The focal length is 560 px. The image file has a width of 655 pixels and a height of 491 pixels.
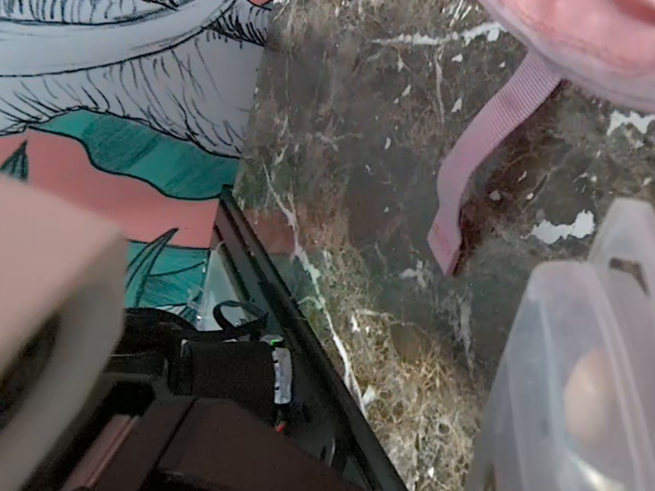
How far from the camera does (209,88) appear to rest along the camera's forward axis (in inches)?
25.28

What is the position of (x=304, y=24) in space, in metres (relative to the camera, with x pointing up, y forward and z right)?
(0.174, 0.487, -0.016)

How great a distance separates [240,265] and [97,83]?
8.42 inches

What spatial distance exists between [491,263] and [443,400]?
64 mm

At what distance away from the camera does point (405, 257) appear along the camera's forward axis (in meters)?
0.290

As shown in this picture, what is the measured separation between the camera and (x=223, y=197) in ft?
2.228

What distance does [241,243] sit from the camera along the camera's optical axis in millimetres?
583

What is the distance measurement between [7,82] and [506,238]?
1.726ft

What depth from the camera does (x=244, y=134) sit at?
0.674 metres

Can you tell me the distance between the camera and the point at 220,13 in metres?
0.617

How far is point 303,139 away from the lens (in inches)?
17.97

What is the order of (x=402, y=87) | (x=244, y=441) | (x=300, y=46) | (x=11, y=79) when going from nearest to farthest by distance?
(x=244, y=441), (x=402, y=87), (x=300, y=46), (x=11, y=79)

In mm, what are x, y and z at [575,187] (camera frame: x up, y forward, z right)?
(18, 181, 86)

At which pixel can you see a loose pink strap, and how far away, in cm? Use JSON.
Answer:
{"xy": [474, 149], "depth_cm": 23.6}

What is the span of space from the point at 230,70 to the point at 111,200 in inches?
6.75

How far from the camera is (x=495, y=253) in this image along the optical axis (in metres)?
0.221

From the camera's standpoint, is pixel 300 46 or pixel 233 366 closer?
pixel 233 366

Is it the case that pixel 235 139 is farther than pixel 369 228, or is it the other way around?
pixel 235 139

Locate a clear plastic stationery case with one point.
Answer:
(581,446)
